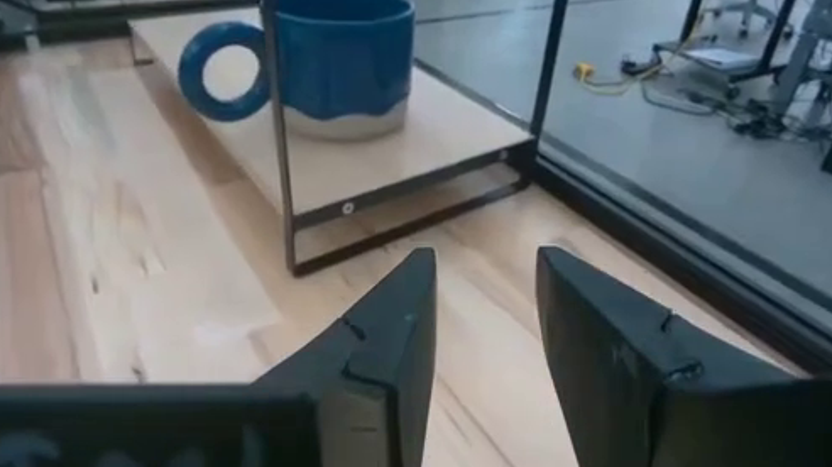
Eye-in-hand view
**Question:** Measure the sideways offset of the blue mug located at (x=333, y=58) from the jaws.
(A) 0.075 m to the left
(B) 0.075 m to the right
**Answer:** A

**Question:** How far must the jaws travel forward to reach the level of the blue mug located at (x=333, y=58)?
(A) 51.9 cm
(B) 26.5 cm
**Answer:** B

